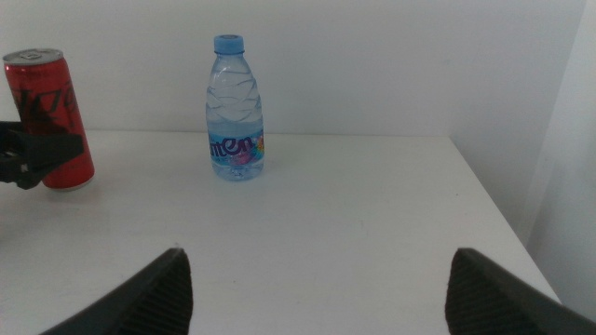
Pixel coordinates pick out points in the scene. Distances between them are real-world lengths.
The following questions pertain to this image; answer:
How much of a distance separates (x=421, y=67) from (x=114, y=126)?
0.47 meters

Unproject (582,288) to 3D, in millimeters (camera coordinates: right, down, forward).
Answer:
(385, 158, 557)

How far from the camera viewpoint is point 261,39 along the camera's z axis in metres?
0.59

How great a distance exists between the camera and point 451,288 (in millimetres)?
116

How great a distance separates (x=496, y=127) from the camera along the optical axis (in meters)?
0.65

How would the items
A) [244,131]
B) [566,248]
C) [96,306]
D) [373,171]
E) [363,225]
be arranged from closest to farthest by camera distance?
[96,306]
[363,225]
[244,131]
[373,171]
[566,248]

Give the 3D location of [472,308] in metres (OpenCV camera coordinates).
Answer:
(0.044, 0.034, 0.103)

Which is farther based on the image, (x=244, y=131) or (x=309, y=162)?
(x=309, y=162)

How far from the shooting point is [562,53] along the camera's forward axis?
1.931ft

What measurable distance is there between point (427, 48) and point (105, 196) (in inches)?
18.16

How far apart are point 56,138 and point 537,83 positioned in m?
0.63

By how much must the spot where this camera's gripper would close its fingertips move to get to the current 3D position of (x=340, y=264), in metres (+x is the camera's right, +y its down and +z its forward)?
(0.037, 0.055, 0.267)

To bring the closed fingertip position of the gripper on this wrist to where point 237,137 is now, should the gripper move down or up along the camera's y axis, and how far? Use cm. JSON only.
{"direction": "up", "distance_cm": 7.0}

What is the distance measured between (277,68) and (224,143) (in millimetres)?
172

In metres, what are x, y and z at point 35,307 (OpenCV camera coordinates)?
(-0.202, 0.109, 0.334)

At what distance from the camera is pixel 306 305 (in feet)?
1.12

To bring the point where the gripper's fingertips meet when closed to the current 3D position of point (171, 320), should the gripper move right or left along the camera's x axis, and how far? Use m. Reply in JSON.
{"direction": "left", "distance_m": 0.037}

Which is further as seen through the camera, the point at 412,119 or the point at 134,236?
the point at 412,119

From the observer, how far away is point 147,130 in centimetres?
66.0

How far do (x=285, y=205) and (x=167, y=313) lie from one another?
0.38m

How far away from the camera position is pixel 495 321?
93mm

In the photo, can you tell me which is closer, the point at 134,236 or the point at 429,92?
the point at 134,236

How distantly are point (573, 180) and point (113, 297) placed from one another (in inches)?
25.78

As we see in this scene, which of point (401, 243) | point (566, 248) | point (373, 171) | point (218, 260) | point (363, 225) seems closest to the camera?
point (218, 260)

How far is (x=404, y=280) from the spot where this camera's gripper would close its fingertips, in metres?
0.27

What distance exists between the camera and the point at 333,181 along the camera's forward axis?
524 mm

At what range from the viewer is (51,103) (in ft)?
1.44
